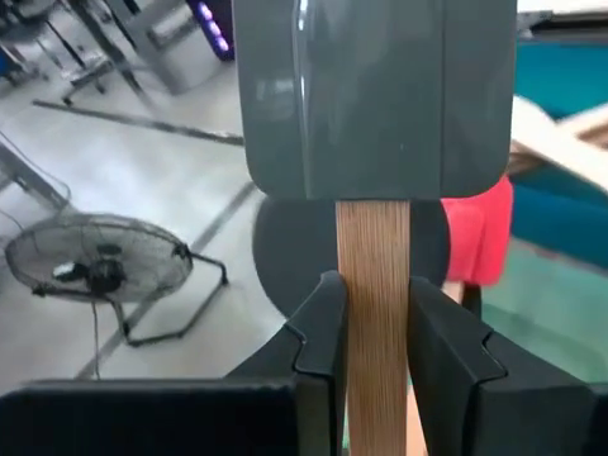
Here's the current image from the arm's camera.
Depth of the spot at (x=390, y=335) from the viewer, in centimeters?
Roughly 9.4 cm from the viewpoint.
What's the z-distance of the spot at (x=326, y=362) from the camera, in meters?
Roughly 0.063 m from the viewpoint.
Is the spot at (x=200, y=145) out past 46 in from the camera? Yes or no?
yes
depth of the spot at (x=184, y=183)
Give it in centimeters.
The spot at (x=184, y=183) sits about 231.7 cm away.
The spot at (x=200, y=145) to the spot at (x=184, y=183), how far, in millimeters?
Somewhere around 341 mm.
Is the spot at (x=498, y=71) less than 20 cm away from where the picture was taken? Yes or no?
yes
